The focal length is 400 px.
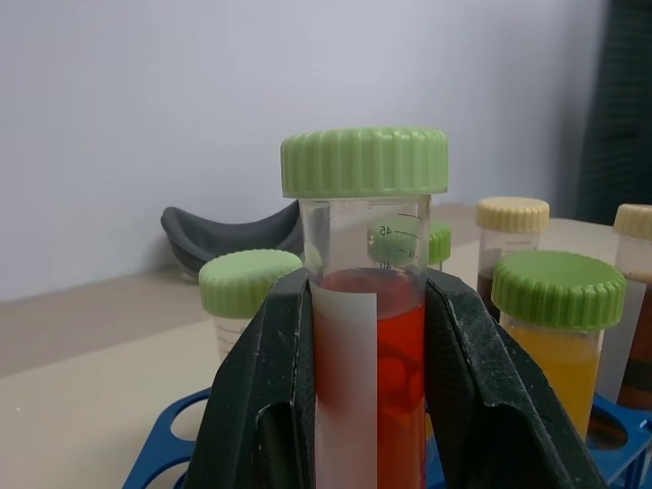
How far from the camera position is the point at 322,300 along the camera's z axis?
7.8 centimetres

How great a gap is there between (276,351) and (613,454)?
14.4 centimetres

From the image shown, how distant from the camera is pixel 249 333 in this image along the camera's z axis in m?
0.07

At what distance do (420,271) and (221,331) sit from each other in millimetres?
82

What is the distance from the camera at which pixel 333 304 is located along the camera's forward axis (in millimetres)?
76

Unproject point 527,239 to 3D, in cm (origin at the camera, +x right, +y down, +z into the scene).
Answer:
(10.0, -0.4, 20.0)

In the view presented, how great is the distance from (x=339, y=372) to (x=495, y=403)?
0.101 ft

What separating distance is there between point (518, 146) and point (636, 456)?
837mm

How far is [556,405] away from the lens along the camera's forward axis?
0.06m

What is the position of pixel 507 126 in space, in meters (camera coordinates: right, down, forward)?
(0.383, -0.253, 0.839)

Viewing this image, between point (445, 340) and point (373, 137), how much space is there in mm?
37

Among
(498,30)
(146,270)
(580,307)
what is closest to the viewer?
(580,307)

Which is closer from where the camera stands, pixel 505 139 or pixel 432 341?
pixel 432 341

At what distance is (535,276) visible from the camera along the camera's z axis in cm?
11.7

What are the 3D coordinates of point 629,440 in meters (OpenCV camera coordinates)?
(0.112, 0.071, 0.147)

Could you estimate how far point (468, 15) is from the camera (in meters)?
0.74

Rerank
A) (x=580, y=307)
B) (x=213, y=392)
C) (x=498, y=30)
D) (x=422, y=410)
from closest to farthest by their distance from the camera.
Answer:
(x=213, y=392) < (x=422, y=410) < (x=580, y=307) < (x=498, y=30)

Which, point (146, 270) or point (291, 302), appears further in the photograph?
point (146, 270)

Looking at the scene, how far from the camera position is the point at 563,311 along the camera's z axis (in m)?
0.11

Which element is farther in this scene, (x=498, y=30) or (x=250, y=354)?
(x=498, y=30)

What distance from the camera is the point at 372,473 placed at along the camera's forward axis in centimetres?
8.3

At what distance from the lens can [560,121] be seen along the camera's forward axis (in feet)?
3.01
